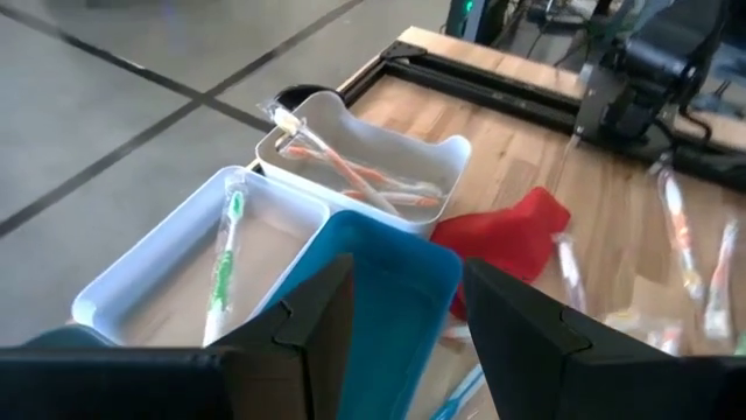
In a straight line, how far is the green toothbrush at (224, 263) from the fingertips? 0.290 meters
Is the white bin at (175, 274) at a distance of less than 0.8 meters from the tips of the gripper fingers? yes
